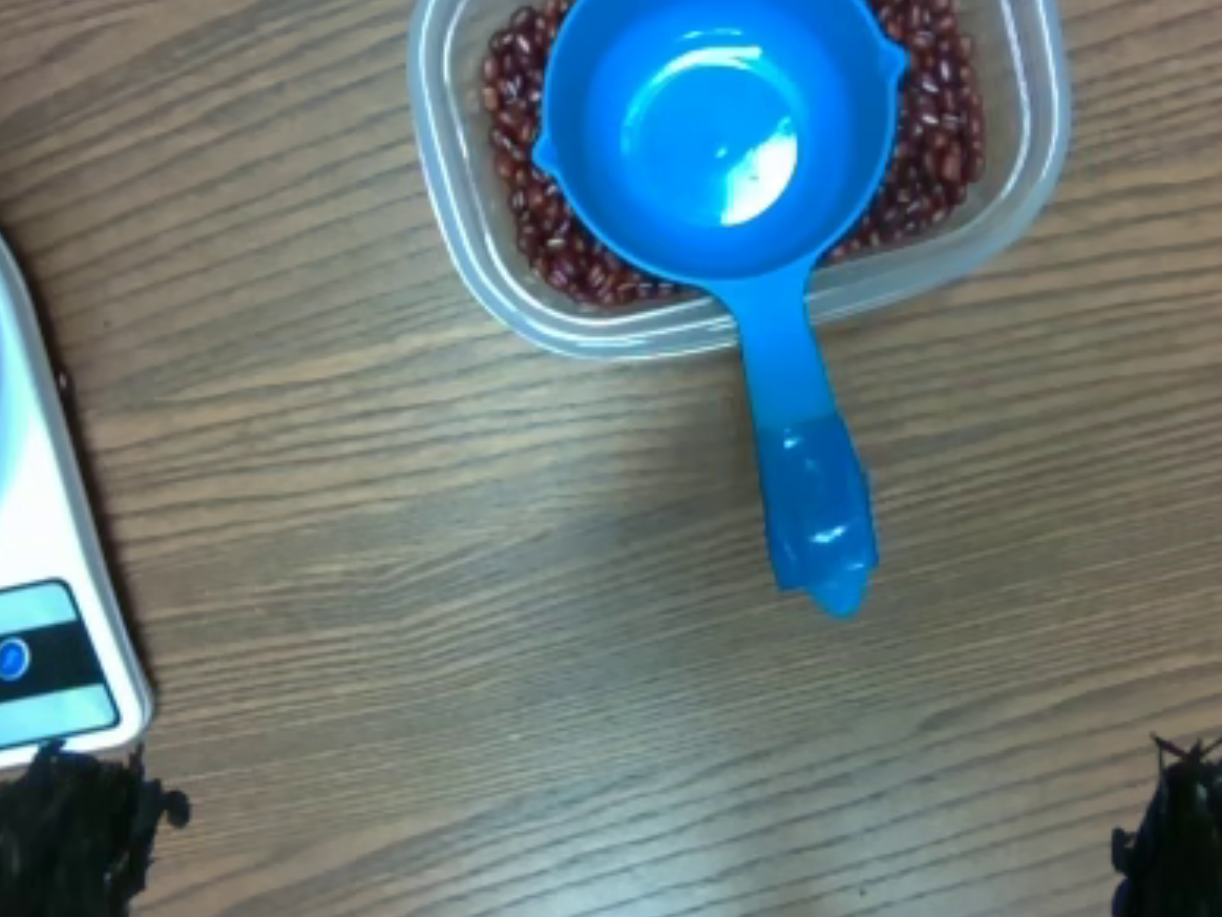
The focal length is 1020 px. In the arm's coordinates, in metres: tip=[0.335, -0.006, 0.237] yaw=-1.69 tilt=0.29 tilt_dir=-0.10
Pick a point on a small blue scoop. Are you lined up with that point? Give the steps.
Small blue scoop: pixel (725, 70)
Where the gripper would land: (655, 446)
Offset right in the image ≈ 0.019 m
Offset up in the image ≈ 0.113 m
Image right, in the arm's axes = (cos(yaw), sin(yaw)) = (cos(-1.69), sin(-1.69)) = (-0.119, -0.993)
Image up, in the arm's axes = (-sin(yaw), cos(yaw)) = (0.993, -0.119)
Move = offset right * image right + offset up * image up = 0.019 * (-0.119, -0.993) + 0.113 * (0.993, -0.119) = (0.110, -0.032) m
Target = tip + move = (0.335, -0.006) + (0.110, -0.032) = (0.445, -0.038) m
Length of the move = sqrt(0.110^2 + (-0.032)^2) = 0.115 m
Lined up (within 0.02 m)? 0.115 >= 0.02, so no
